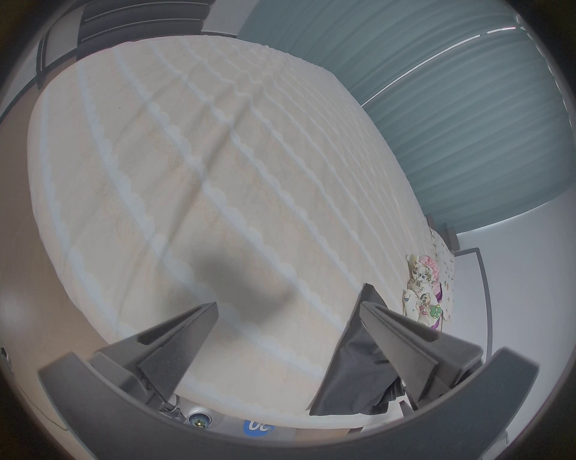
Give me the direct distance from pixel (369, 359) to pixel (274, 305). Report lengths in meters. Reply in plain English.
About 0.218 metres.
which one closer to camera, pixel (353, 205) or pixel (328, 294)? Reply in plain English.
Pixel (328, 294) is nearer.
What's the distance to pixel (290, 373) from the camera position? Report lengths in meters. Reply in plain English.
Estimated at 0.142 metres.
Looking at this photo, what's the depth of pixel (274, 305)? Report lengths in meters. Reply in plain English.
0.158 metres or so.
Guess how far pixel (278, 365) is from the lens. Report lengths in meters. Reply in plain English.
Approximately 0.138 metres.
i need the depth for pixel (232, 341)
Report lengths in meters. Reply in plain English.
Roughly 0.123 metres.
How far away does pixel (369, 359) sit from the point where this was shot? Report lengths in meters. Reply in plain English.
Roughly 0.202 metres.
